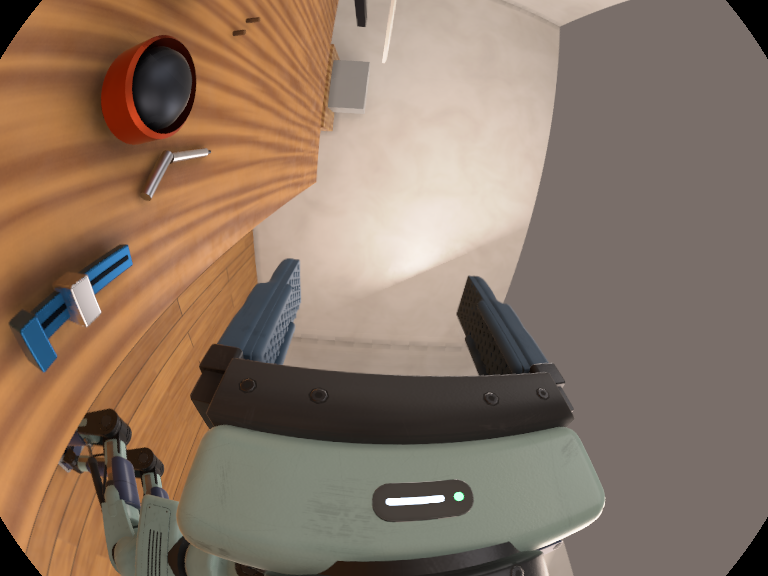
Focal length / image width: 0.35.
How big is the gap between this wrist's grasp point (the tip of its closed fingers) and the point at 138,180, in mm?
281

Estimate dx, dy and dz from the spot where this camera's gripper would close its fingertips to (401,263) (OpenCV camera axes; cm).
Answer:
(16.2, -22.7, 232.6)

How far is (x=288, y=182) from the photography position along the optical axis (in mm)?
753

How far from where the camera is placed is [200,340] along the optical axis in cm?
145.3

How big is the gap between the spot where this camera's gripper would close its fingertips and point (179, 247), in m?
0.30

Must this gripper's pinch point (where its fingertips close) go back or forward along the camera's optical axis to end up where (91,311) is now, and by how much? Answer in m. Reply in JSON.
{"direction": "back", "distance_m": 0.043}

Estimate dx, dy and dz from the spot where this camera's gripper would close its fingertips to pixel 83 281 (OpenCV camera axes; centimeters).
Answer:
(-20.9, -0.5, -5.1)

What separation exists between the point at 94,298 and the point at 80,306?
0.01 m

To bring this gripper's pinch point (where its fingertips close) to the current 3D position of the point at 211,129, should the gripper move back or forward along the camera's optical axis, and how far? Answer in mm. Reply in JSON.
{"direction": "forward", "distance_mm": 142}

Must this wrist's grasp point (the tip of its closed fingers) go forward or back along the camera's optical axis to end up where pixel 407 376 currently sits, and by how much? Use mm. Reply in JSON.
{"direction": "back", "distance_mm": 87}

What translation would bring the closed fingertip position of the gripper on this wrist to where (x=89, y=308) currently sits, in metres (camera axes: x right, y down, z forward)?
(-0.211, 0.014, -0.045)

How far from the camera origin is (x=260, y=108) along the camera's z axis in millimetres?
438

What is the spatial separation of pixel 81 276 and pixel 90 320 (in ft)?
0.11

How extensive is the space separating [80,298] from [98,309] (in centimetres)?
2.1

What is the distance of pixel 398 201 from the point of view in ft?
7.19

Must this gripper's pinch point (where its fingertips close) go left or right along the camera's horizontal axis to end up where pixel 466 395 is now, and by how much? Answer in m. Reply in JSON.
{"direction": "right", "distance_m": 0.021}

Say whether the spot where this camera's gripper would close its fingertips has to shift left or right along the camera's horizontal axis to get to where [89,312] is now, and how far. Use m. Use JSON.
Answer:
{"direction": "left", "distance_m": 0.211}

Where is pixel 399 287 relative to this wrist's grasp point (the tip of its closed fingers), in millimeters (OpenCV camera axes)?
(150, -5, 2452)

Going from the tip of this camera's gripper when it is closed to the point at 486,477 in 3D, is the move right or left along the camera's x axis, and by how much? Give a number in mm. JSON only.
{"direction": "right", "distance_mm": 21}

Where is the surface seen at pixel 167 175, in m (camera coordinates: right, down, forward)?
(-0.259, -0.135, 0.229)
